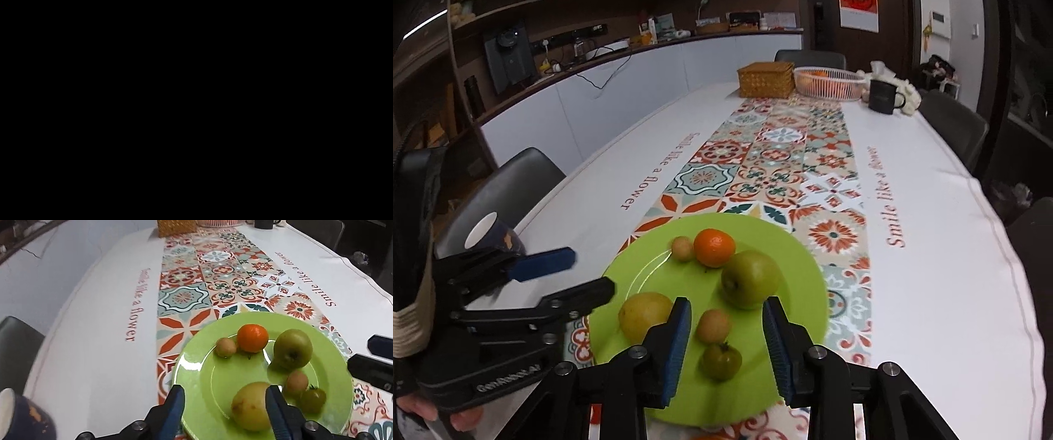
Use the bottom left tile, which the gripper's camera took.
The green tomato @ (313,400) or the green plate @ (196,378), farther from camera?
green plate
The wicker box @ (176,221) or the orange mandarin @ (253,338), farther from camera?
wicker box
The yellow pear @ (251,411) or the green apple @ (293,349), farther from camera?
green apple
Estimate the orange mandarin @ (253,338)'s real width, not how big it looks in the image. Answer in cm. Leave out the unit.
4.0
